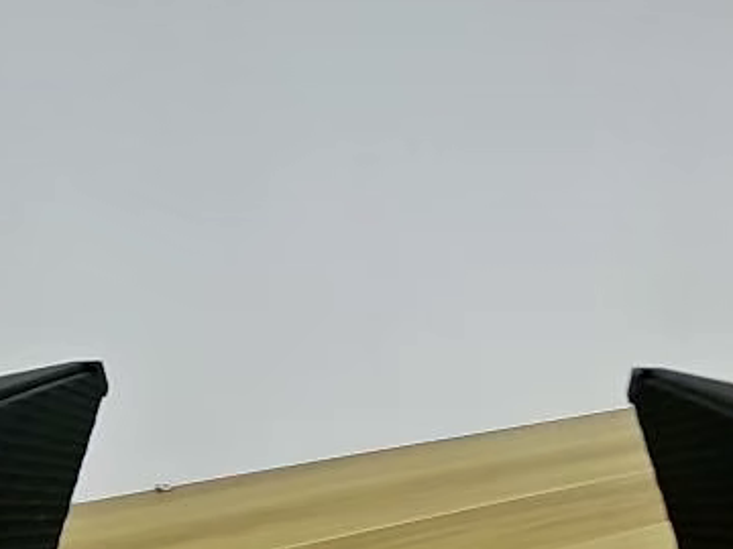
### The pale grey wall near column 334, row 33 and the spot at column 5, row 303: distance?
50.7 cm or so.

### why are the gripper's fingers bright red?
they're not red, they're black

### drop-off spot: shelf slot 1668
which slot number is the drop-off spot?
slot 1668

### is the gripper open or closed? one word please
open

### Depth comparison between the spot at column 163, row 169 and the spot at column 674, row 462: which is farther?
It would be the spot at column 163, row 169.

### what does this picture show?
two black ribbed gripper fingers reach in from the sides, with a tan wood-look surface between them and a plain pale grey area filling the rest.

